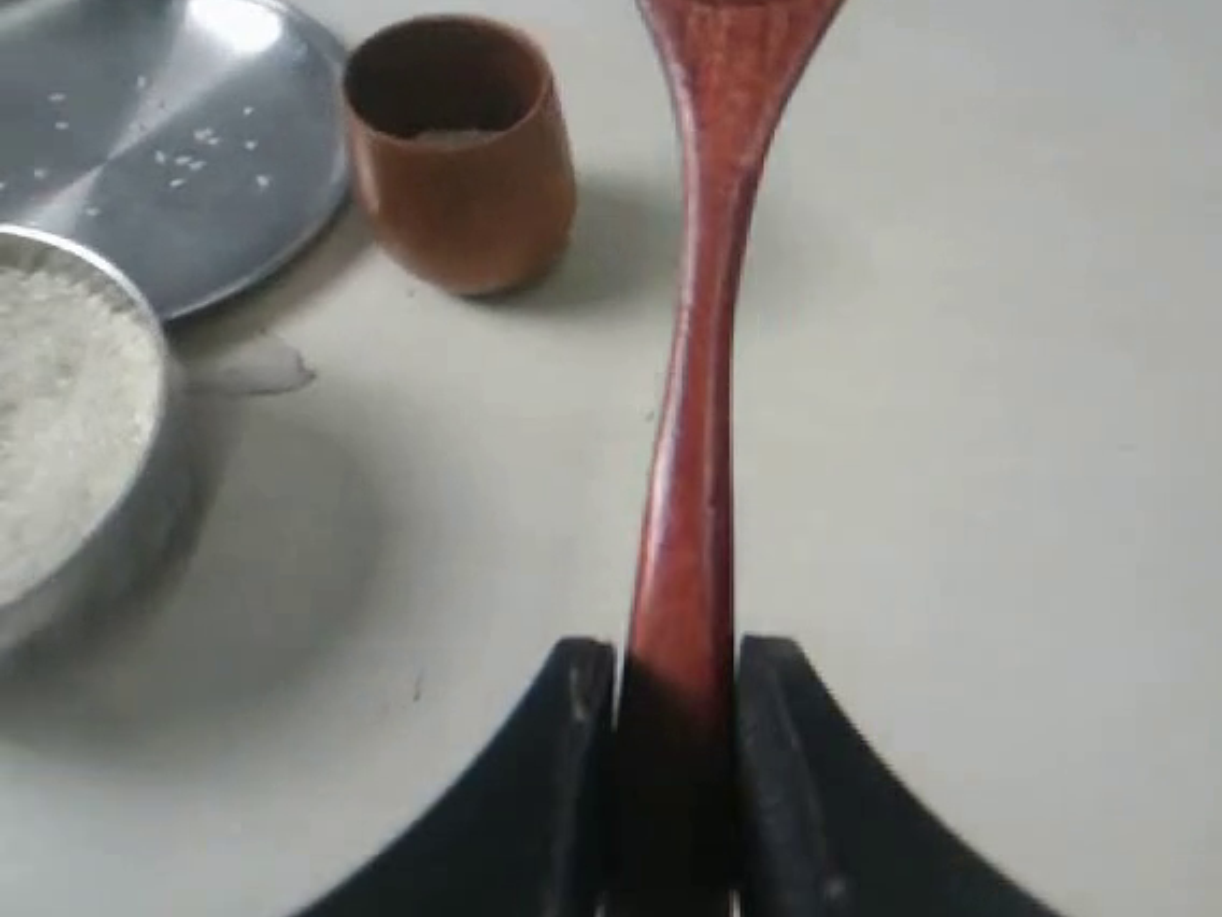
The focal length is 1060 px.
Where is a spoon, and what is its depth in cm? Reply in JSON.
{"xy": [739, 24], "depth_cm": 12.9}
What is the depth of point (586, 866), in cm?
8.7
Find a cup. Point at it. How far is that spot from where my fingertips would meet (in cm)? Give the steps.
Where the fingertips would meet: pixel (681, 714), depth ≈ 12.0 cm
Cup: pixel (465, 194), depth ≈ 32.6 cm
Ahead = object depth − fingertip depth = 32.6 − 12.0 = 20.6 cm
Right of the fingertips ≈ -6.7 cm
Down from the fingertips ≈ -10.5 cm
Distance = √(ahead² + right² + down²) = √(20.6² + (-6.7)² + (-10.5)²) = 24.1 cm
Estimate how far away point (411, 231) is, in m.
0.339
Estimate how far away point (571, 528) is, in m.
0.336
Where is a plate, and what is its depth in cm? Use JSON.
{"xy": [175, 140], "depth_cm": 41.9}
